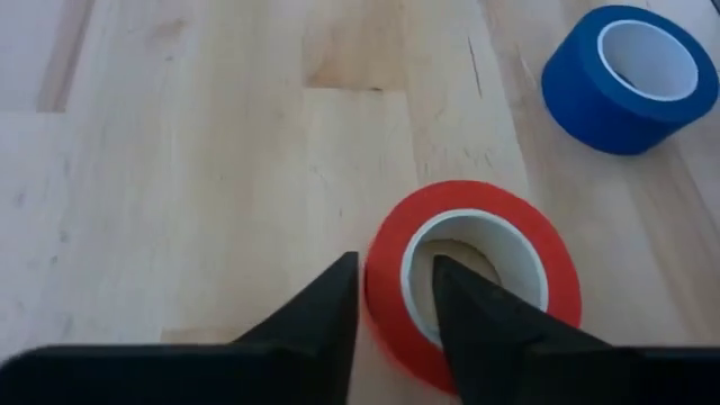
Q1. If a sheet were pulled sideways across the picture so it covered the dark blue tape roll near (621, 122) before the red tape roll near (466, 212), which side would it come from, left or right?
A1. right

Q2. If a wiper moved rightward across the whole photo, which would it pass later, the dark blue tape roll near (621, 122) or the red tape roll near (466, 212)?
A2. the dark blue tape roll

